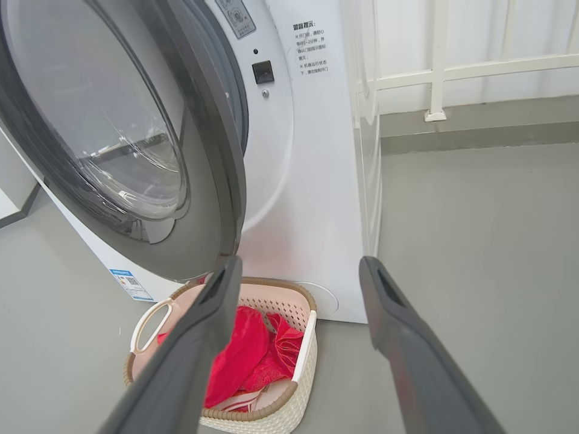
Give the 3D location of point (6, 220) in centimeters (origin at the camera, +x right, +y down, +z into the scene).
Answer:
(-147.3, 2.0, 150.3)

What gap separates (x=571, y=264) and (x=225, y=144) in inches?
27.24

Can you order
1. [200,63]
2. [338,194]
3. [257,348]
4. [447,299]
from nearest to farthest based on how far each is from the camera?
[200,63] < [338,194] < [257,348] < [447,299]

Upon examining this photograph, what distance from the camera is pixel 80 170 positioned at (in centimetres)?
46.7

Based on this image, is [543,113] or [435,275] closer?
[435,275]

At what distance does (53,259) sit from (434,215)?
1.26 m

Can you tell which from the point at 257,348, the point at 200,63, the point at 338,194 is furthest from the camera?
the point at 257,348

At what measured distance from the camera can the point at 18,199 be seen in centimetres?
155.6

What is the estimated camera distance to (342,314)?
52.9cm

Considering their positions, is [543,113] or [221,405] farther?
[543,113]

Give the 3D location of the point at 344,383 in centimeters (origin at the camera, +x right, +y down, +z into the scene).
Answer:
(8.9, 27.0, 47.9)

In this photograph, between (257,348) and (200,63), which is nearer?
(200,63)

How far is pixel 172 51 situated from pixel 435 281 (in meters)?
0.60

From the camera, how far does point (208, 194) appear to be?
0.28 metres

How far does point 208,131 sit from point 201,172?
0.147 feet

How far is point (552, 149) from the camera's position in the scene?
87.6 cm

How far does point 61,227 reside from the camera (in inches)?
49.22

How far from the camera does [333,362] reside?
0.51m

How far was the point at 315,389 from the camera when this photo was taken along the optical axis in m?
0.48

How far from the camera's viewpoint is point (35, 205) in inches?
61.64

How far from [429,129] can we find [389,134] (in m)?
0.13

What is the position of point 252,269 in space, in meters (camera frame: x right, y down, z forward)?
(-0.065, 0.093, 0.524)

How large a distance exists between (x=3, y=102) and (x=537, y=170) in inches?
46.30
